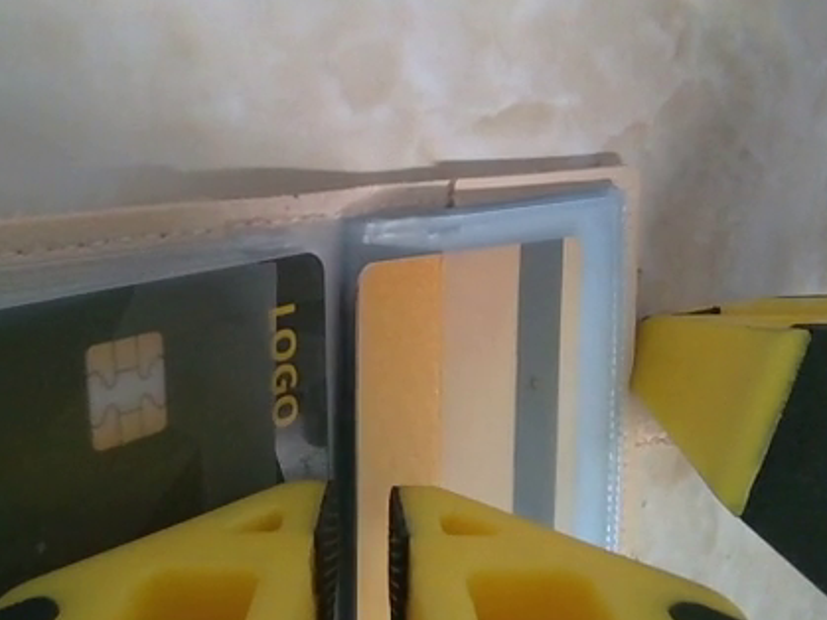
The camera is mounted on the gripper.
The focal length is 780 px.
If the gripper has to avoid the black chip card marked LOGO at (36, 411), which way should it move vertically in the image, up or down?
Answer:
down
Where is the black chip card marked LOGO at (36, 411) vertically in the frame compared to the holder at (36, 232), up or down?
Answer:
down
If a person nudged the holder at (36, 232) into line with the gripper, toward which side of the image would they nudge it?
Answer:
right
Is the claw currently positioned left of the black chip card marked LOGO at (36, 411)?
Answer:
Nope
